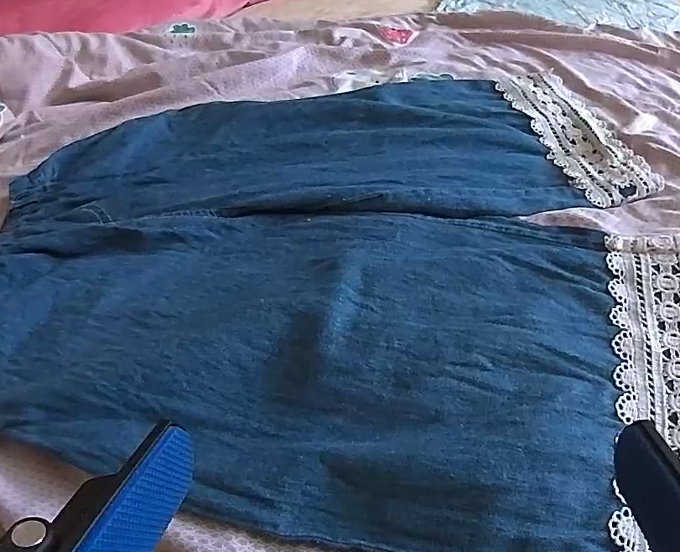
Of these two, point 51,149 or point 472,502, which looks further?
point 51,149

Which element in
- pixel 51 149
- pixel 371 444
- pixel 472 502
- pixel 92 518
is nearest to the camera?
pixel 92 518

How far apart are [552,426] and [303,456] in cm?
10.3

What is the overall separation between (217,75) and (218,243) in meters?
0.265

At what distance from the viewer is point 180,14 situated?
0.773 meters

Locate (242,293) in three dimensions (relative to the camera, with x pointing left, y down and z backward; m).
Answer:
(0.051, 0.009, -0.267)

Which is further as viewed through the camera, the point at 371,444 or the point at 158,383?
the point at 158,383

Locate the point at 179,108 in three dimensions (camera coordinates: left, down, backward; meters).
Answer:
(0.164, -0.167, -0.483)

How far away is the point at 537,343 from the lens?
0.739 ft

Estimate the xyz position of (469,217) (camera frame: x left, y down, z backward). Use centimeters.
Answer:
(-8.0, -3.7, -31.2)

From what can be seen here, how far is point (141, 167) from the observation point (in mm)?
384

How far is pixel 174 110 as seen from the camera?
1.452 feet

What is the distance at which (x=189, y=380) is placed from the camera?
23.0 cm

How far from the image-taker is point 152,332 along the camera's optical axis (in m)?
0.254

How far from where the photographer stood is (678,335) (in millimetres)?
222

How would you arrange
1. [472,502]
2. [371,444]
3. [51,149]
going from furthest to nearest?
[51,149], [371,444], [472,502]

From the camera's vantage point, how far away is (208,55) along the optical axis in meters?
0.554

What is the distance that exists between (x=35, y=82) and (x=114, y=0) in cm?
26.1

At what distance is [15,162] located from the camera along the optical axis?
0.464 metres

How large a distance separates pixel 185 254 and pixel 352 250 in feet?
0.348

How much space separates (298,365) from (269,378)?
15 mm

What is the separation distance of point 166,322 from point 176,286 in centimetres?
2.9

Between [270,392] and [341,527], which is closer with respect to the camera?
[341,527]
